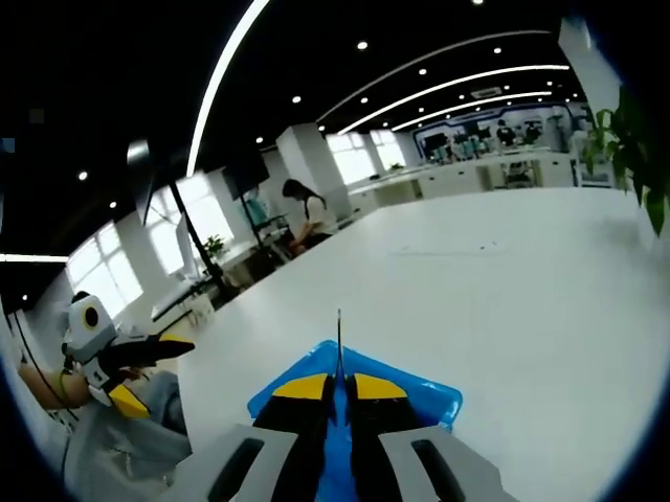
If I'm looking through this camera, how far away is the point at column 320, row 136? Reply in plain English. Relative to the camera, the point at column 320, row 136 sits at a depth of 3.80m.
If I'm looking through this camera, how far away is the point at column 158, row 326? Reply in plain English. Relative to the camera, the point at column 158, row 326 sits at a depth of 2.99m.
If I'm looking through this camera, how far away is the point at column 455, row 124? Reply in plain English. Relative to the camera, the point at column 455, row 124 sits at a depth of 3.98m.
If I'm looking through this camera, how far away is the point at column 258, row 210? Reply in plain English. Relative to the camera, the point at column 258, row 210 sits at a depth of 1.81m.
If I'm looking through this camera, how far away is the point at column 442, row 273? Reply in plain English. Relative to the camera, the point at column 442, row 273 sits at a depth of 0.37m.
